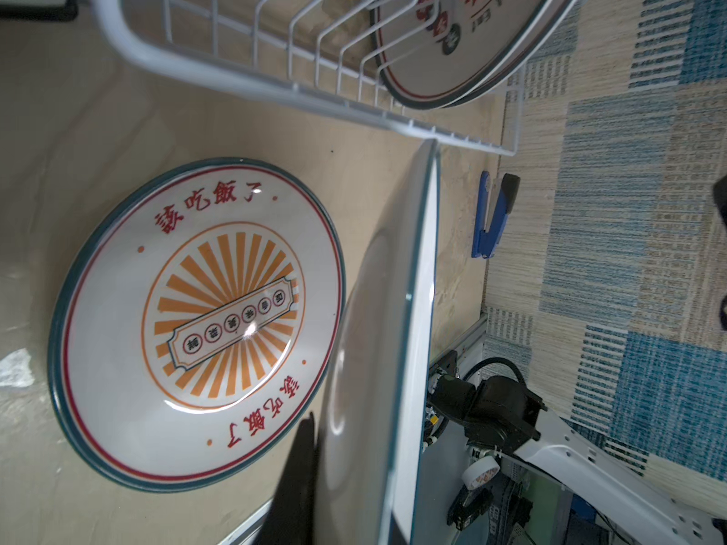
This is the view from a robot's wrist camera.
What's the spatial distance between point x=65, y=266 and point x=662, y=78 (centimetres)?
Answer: 82.8
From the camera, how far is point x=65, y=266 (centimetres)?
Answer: 13.4
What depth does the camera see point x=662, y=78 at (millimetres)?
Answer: 559
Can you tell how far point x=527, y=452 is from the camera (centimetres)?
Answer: 44.0
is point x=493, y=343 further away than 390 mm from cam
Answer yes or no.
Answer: yes
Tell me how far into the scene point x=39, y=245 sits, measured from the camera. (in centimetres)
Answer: 12.6
